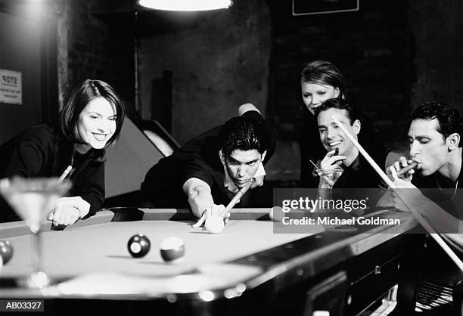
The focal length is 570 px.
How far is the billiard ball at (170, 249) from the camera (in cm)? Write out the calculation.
Endpoints: (172, 236), (172, 262)
Physical size ≈ 5.8 cm
Apparent size = 262 - 236 = 26 px
Distance from the camera = focal length × physical size / apparent size = 570 × 5.8 / 26 = 127.2 cm
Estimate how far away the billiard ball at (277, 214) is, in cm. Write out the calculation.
Endpoints: (268, 213), (284, 213)
Physical size ≈ 6.0 cm
Apparent size = 284 - 268 = 16 px
Distance from the camera = focal length × physical size / apparent size = 570 × 6.0 / 16 = 213.8 cm
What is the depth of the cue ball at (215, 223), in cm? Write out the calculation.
Endpoints: (204, 224), (224, 224)
Physical size ≈ 6.7 cm
Apparent size = 224 - 204 = 20 px
Distance from the camera = focal length × physical size / apparent size = 570 × 6.7 / 20 = 190.9 cm
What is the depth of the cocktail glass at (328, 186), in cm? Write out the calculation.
Endpoints: (331, 169), (328, 209)
Physical size ≈ 17.8 cm
Apparent size = √((331 - 328)² + (209 - 169)²) = 40 px
Distance from the camera = focal length × physical size / apparent size = 570 × 17.8 / 40 = 253.7 cm
